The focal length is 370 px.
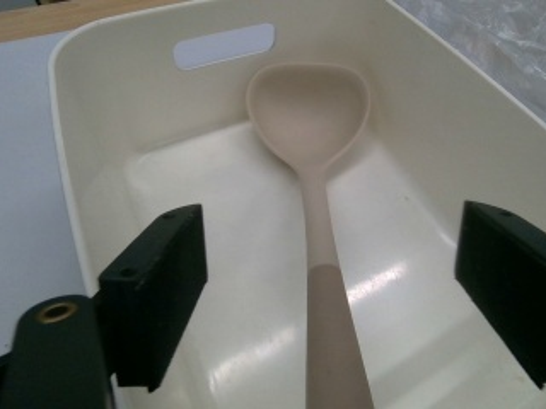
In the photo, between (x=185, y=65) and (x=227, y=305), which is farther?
(x=185, y=65)

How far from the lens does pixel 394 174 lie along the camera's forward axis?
0.266 m

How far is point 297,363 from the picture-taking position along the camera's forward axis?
0.197 metres

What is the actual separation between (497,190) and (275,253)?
134 millimetres

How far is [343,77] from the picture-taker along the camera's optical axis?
0.853 ft

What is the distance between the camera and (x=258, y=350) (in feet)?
0.655

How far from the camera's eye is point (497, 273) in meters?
0.082

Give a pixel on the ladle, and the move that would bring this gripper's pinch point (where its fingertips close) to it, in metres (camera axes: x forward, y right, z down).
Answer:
(313, 120), offset (0.156, 0.013, -0.069)

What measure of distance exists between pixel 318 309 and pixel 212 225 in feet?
0.394

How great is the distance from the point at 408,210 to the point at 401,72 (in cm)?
9.2

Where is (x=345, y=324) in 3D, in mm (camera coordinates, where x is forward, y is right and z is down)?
(131, 26, 43)

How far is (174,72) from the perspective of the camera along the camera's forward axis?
241 mm

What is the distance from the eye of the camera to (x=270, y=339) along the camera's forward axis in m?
0.203

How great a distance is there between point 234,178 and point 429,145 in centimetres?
13.3

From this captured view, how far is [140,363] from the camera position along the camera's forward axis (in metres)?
0.071

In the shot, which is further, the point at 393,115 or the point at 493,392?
the point at 393,115

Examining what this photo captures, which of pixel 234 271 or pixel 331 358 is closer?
pixel 331 358

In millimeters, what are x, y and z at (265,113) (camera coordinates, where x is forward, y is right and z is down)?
(263, -5, -65)
